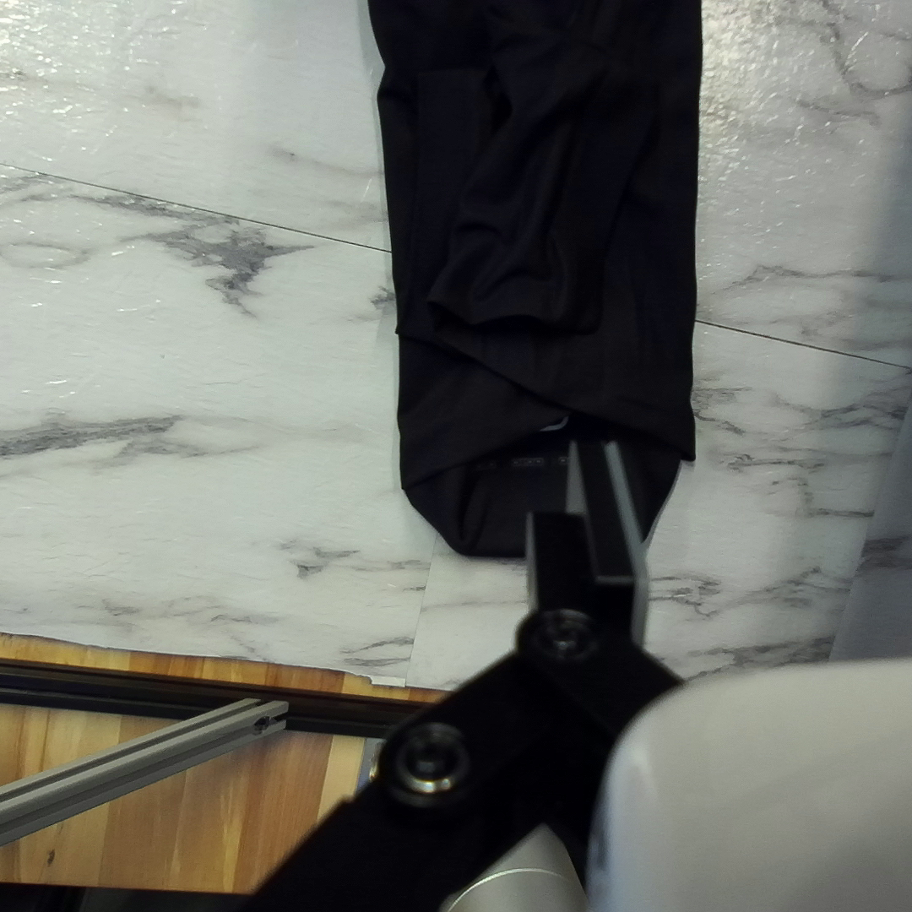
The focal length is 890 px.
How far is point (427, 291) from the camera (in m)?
0.518
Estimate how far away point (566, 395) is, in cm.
52.8
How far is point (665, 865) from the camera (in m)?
0.066
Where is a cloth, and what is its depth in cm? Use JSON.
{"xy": [537, 96], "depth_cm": 48.0}
